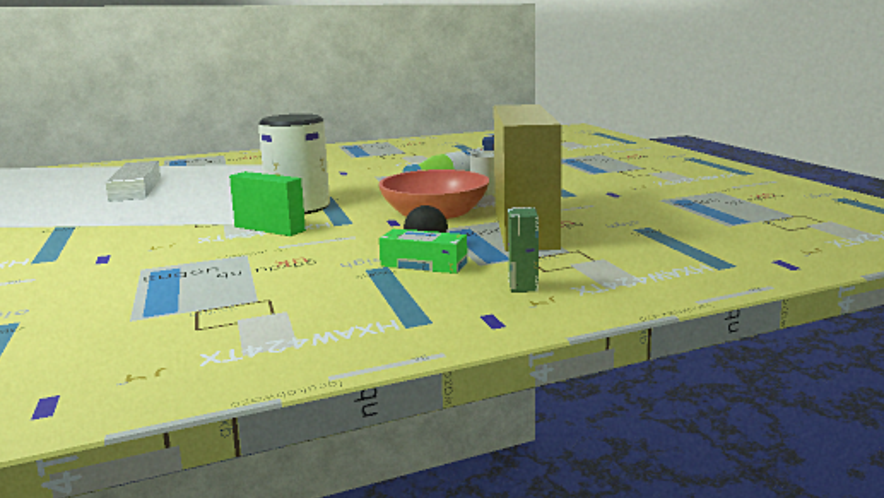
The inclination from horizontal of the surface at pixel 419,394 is 90 deg.
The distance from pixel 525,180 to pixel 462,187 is 21.5cm.
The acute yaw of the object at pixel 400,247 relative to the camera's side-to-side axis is 21 deg.
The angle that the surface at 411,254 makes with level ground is 90 deg.
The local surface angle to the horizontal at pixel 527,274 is 90 deg.
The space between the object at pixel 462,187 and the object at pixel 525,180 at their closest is 0.6cm.
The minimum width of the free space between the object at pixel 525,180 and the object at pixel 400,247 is 4.7cm.
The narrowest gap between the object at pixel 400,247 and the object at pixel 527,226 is 4.9cm.
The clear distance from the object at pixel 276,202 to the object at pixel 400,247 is 13.5cm.
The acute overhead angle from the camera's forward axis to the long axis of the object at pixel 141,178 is 12 deg.
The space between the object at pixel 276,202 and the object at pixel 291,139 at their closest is 3.3cm.
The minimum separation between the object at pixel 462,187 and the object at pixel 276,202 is 8.9cm.
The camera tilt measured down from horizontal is 19 deg.
